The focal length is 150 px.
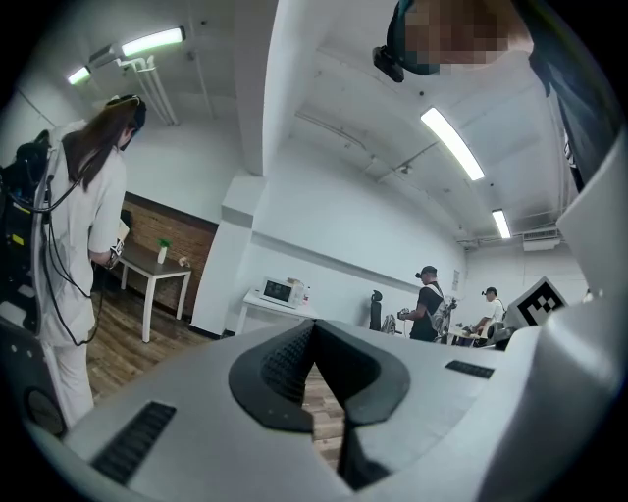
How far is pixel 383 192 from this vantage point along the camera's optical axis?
2.507 metres

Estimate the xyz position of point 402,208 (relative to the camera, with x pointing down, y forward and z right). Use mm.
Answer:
(-798, 2627, 1781)

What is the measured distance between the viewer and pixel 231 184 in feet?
5.169

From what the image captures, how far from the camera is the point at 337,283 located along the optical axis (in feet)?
7.239

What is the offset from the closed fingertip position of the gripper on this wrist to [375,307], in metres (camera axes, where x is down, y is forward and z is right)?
(0.846, 1.955, 0.937)

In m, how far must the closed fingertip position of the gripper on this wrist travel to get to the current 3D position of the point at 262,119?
1.380

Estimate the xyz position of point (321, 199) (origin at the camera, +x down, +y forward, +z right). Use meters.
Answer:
(-0.721, 2.112, 0.121)

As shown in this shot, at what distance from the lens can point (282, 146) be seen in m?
2.021

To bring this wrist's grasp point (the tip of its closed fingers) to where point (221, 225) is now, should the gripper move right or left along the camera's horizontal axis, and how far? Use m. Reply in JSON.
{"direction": "left", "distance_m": 1.141}

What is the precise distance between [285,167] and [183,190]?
1.497 meters

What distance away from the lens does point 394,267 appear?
94.51 inches

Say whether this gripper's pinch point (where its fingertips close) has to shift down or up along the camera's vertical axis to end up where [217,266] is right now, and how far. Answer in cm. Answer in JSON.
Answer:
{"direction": "down", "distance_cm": 16.0}

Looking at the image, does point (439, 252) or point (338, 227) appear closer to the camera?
point (338, 227)

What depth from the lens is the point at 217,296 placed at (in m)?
1.548

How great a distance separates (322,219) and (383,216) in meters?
1.168

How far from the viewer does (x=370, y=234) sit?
7.561ft

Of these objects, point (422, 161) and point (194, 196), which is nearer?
point (194, 196)

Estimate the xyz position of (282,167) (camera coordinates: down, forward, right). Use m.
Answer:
(-1.195, 1.988, -0.454)

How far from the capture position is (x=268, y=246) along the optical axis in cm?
197.0

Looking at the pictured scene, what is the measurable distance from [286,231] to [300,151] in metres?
1.351

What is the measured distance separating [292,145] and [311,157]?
35.9cm

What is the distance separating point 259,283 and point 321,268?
2.952 ft

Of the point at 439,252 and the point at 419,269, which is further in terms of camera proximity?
the point at 439,252

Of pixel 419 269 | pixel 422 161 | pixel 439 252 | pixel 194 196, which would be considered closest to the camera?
pixel 194 196

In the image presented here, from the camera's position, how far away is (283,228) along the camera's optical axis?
75.04 inches

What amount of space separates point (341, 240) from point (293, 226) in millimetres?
726

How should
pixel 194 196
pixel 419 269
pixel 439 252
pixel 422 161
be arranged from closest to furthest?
1. pixel 194 196
2. pixel 422 161
3. pixel 419 269
4. pixel 439 252
